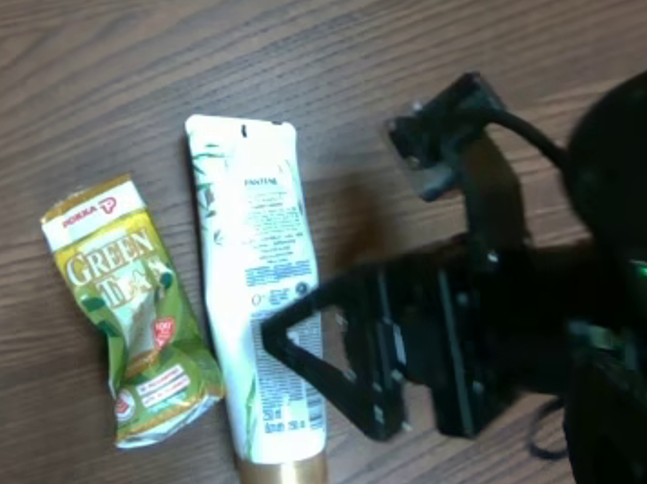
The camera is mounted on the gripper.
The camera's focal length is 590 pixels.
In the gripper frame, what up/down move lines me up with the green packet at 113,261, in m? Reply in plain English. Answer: For the arm to point straight at the green packet at 113,261, its up/down shift in the end effector's frame is 0.099 m down.
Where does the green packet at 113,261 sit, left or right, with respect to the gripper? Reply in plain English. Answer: In the photo, the green packet at 113,261 is found to the left of the gripper.
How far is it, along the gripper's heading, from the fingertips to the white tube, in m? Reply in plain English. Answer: The along-axis distance from the fingertips to the white tube works out to 0.214 m.
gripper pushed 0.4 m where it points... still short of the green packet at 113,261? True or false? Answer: False
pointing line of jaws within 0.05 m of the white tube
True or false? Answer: False
